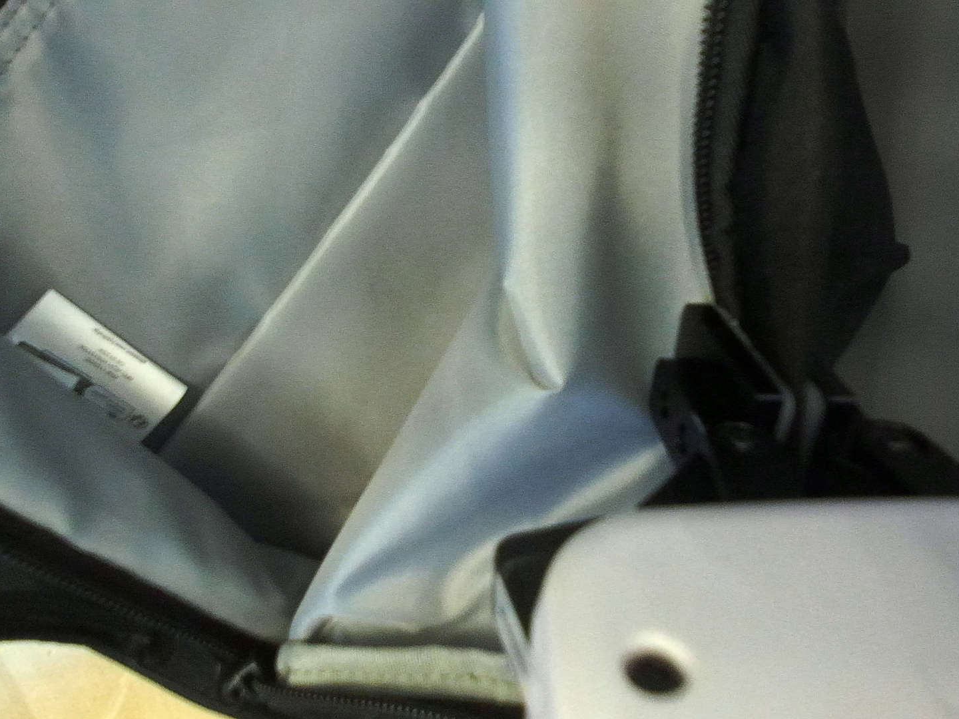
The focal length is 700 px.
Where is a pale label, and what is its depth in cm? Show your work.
Position in the image: (100, 367)
Endpoints: (27, 313), (167, 416)
Apparent size = sqrt((167 - 27)**2 + (416 - 313)**2) = 174 px
Actual size ~ 5.1 cm
Distance = focal length * actual size / apparent size = 700 * 5.1 / 174 = 20.5 cm
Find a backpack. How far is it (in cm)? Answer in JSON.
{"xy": [614, 175], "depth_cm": 14.9}
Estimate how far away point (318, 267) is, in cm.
23.0
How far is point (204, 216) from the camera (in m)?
0.215
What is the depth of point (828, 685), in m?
0.064
